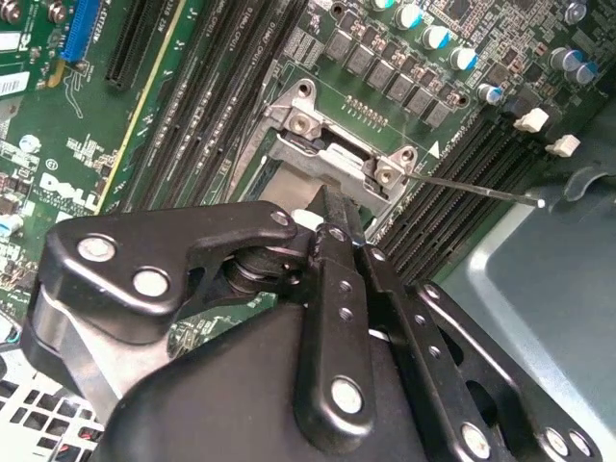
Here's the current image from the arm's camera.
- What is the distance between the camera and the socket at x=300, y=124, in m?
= 0.167
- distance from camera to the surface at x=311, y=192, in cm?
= 17.8
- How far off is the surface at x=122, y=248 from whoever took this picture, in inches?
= 2.8
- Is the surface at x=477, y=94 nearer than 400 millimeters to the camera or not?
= Yes.
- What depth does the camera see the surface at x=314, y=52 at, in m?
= 0.158
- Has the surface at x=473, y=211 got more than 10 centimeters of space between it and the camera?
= Yes.
